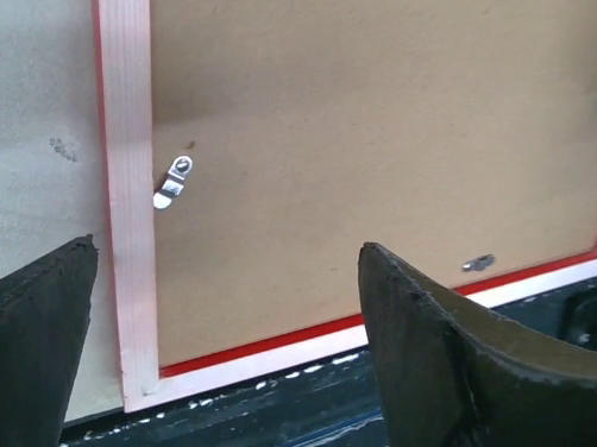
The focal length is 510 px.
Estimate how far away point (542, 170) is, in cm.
30.7
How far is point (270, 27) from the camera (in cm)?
20.0
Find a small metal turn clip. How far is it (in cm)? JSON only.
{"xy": [171, 183], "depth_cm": 21.1}
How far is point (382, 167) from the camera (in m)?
0.254
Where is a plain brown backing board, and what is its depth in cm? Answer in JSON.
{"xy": [398, 55], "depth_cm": 22.9}
